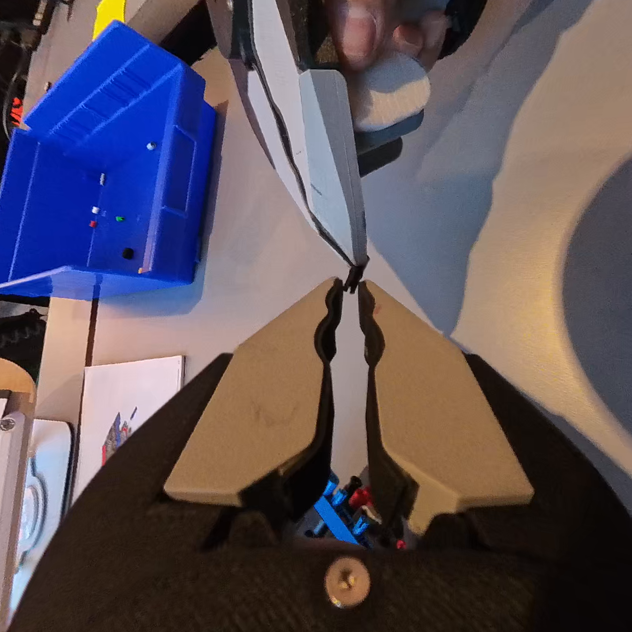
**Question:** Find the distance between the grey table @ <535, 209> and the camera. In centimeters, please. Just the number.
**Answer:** 18.3

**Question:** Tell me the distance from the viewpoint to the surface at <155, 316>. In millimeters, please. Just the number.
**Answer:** 415

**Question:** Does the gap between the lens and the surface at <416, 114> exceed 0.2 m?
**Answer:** No.

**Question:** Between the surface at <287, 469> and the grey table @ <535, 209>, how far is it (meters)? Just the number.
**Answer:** 0.183

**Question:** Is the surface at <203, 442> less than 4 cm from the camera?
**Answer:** No.

